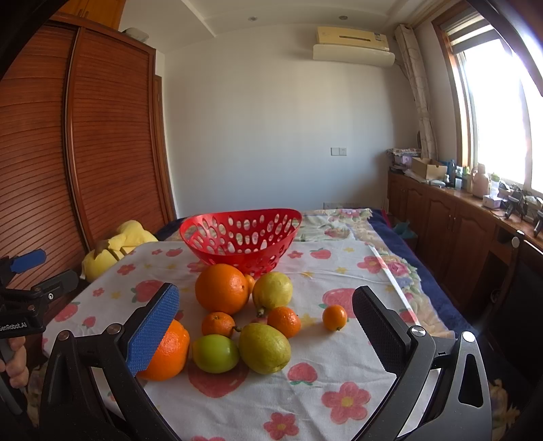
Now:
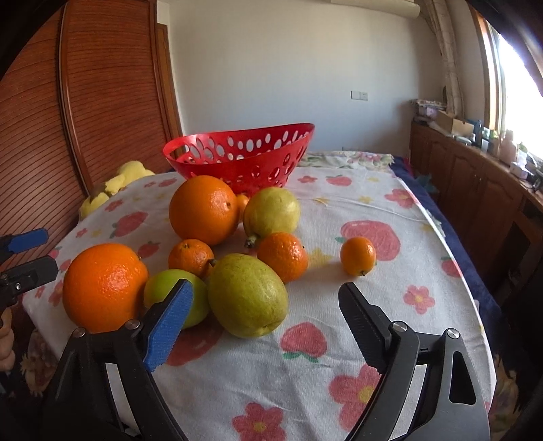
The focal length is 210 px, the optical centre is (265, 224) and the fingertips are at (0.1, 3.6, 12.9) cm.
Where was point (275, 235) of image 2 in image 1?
[279, 309]
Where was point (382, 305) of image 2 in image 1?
[353, 348]
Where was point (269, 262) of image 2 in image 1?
[276, 327]
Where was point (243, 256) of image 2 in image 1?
[261, 325]
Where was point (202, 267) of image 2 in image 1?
[229, 331]
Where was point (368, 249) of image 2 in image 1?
[341, 313]
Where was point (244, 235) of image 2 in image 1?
[253, 307]
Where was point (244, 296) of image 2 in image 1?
[267, 349]
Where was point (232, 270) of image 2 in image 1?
[258, 334]
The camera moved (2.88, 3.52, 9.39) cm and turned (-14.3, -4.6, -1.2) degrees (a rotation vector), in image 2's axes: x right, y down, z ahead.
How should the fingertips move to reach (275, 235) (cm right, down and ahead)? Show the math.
In image 1: (279, 309)
Lens distortion: small
Without the rotation = (279, 309) rotated by (14.3, 4.6, 1.2) degrees = (294, 253)
Parallax in x = 294 - 275 = 19 px
Pixels from centre = 294 - 265 = 29 px
Depth = (focal length · move right - pixels from centre · move ahead) / parallax = (210 · 2.88 - 29 · 9.39) / 19 = (604.8 - 272.31) / 19 = 332.49 / 19 = 17.5 cm
Right of the camera = (x - centre x) · depth / focal length = (275 - 265) · 17.5 / 210 = 0.8 cm
Down from the camera = (y - centre y) · depth / focal length = (235 - 224) · 17.5 / 210 = 0.9 cm
From the fingertips = (right, down, depth) - fingertips = (0.8, 0.9, 17.5) - (0.1, 3.6, 12.9) = (0.7, -2.7, 4.6) cm
Is that point where the fingertips would close? no
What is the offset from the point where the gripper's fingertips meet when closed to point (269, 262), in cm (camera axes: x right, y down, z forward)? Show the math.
In image 1: (276, 327)
Lens distortion: small
Without the rotation = (276, 327) rotated by (14.3, 4.6, 1.2) degrees = (290, 269)
Parallax in x = 290 - 269 = 21 px
Pixels from centre = 290 - 265 = 25 px
Depth = (focal length · move right - pixels from centre · move ahead) / parallax = (210 · 2.88 - 25 · 9.39) / 21 = (604.8 - 234.75) / 21 = 370.05 / 21 = 17.6 cm
Right of the camera = (x - centre x) · depth / focal length = (269 - 265) · 17.6 / 210 = 0.3 cm
Down from the camera = (y - centre y) · depth / focal length = (262 - 224) · 17.6 / 210 = 3.2 cm
From the fingertips = (right, down, depth) - fingertips = (0.3, 3.2, 17.6) - (0.1, 3.6, 12.9) = (0.2, -0.4, 4.7) cm
Is that point where the fingertips would close? no
